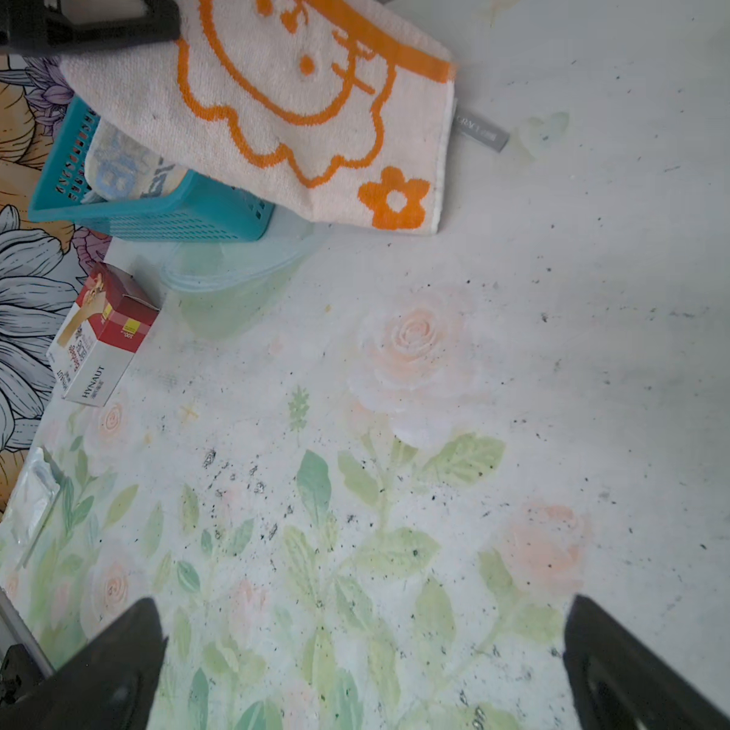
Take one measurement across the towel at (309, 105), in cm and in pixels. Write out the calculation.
Real size ~ 23.8 cm
Opposite edges: (65, 75), (450, 123)
Size in pixels = sqrt((450 - 65)**2 + (123 - 75)**2) = 388 px
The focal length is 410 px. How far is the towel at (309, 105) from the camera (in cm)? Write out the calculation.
Distance = focal length * real size / size in pixels = 410 * 23.8 / 388 = 25.1 cm
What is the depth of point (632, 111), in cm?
25.7
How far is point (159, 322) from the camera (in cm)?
47.7
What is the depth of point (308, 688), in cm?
27.1
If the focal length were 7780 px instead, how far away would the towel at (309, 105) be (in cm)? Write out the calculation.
Distance = focal length * real size / size in pixels = 7780 * 23.8 / 388 = 477.2 cm
